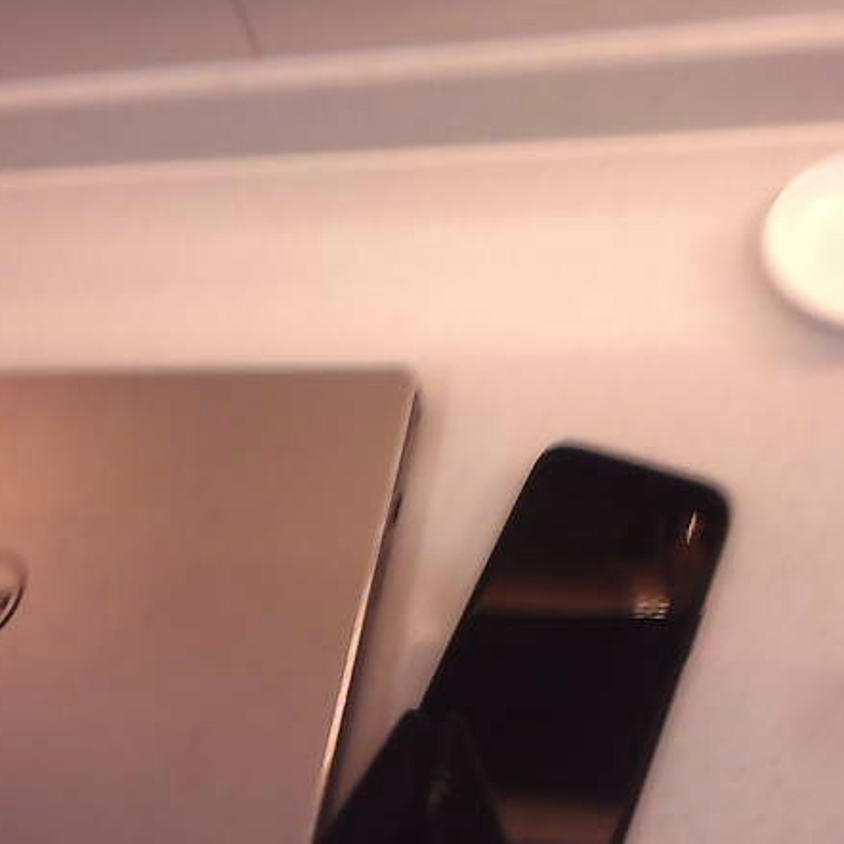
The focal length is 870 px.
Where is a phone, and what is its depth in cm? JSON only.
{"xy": [558, 669], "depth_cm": 29.9}
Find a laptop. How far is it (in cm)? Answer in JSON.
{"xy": [138, 554], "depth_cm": 34.2}
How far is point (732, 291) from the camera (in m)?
0.397
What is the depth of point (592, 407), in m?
0.373
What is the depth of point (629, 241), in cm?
42.5
